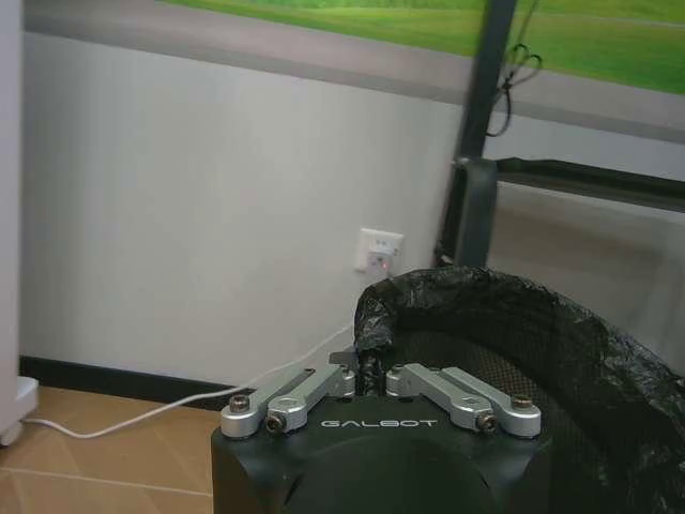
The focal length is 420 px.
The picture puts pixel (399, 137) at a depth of eighty centimetres.
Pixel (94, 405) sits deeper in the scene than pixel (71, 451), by thirteen centimetres.
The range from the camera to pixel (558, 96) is seventy-eight centimetres.
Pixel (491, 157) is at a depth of eighty-one centimetres.
